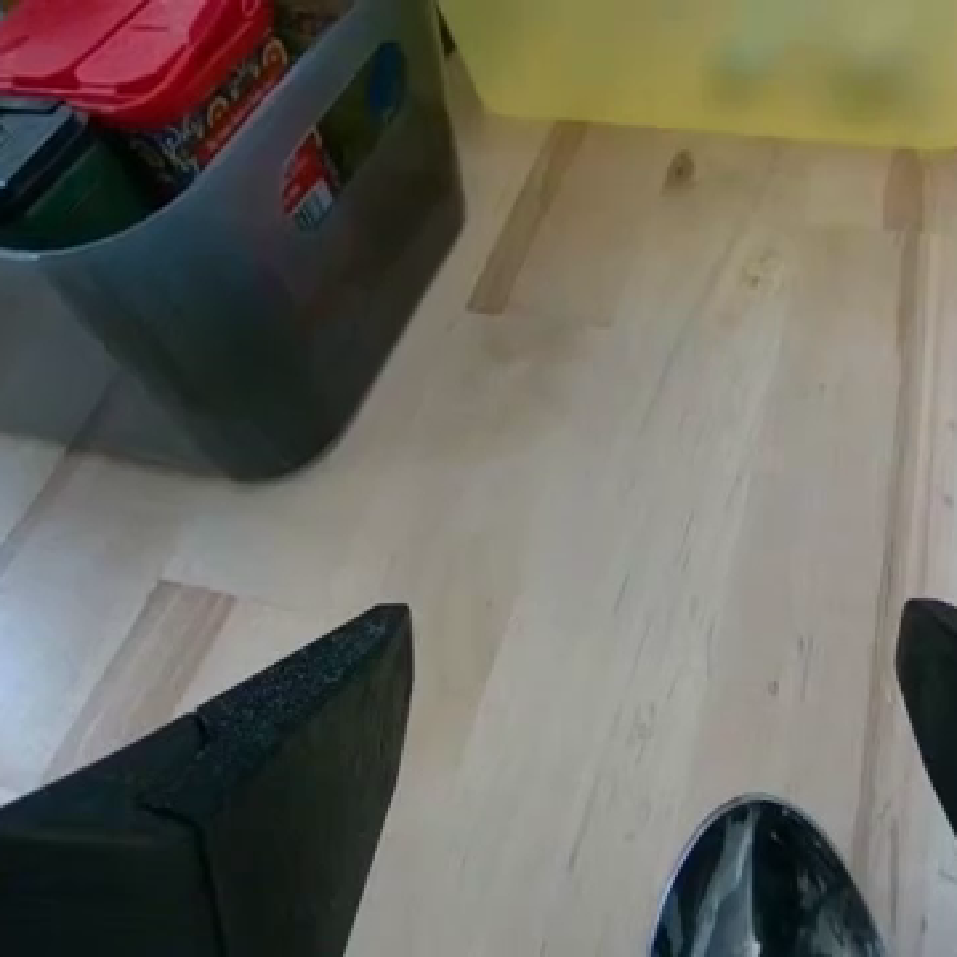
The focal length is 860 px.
To push the red lid toward the gripper, which side of it should your hand go on, right or left, as seen from the camera?
Left
If the left half of the photo were blacked out, could you still see the red lid?
No
